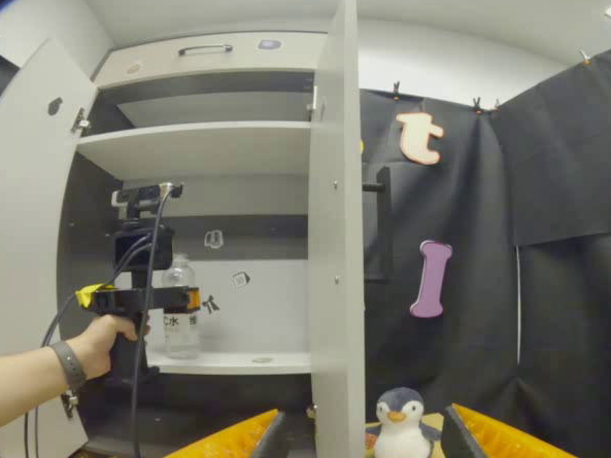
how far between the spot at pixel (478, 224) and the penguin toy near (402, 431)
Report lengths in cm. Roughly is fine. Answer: 88 cm
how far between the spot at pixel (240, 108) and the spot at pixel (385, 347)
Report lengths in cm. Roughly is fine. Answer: 94 cm
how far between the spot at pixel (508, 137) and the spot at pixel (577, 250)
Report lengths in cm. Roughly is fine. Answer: 61 cm
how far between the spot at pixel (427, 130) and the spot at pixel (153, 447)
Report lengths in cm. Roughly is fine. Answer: 145 cm
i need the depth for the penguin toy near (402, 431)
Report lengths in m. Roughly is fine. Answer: 0.56 m
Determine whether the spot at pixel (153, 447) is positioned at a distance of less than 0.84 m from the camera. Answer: Yep
